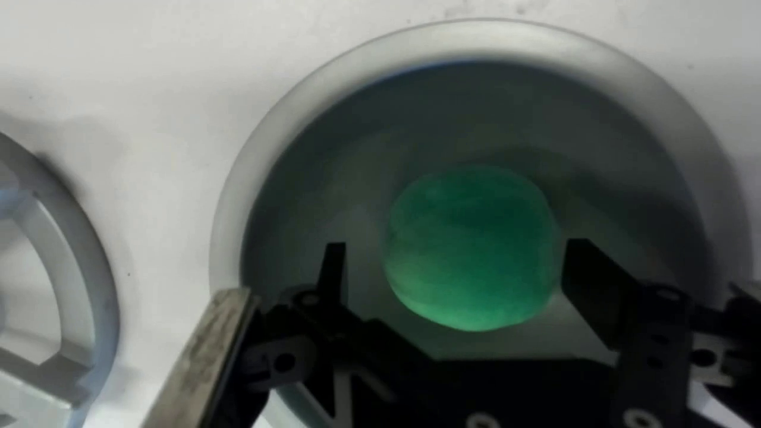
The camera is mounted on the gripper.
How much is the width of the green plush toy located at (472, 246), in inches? 2.2 in
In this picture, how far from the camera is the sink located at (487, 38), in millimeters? 129 mm
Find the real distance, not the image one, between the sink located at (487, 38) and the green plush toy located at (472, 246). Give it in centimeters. 6.2 cm
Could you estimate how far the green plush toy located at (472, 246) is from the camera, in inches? 5.2 in
